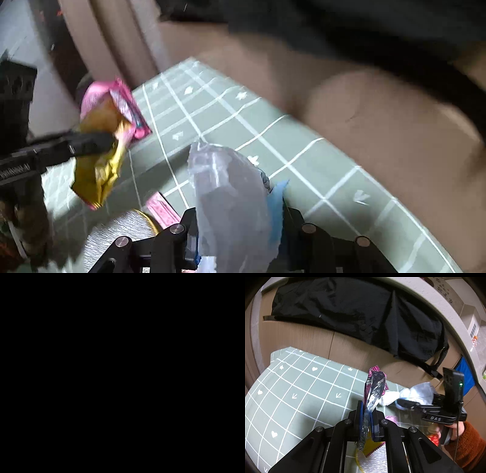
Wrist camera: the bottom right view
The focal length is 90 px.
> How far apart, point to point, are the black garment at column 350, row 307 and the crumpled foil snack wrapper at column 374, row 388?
19.1 centimetres
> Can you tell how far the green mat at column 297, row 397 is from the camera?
15.5 centimetres
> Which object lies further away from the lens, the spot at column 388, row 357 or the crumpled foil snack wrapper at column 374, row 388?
the spot at column 388, row 357
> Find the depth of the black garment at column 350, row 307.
16.4 centimetres
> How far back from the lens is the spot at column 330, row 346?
25.4 centimetres
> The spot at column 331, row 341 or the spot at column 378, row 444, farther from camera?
the spot at column 331, row 341
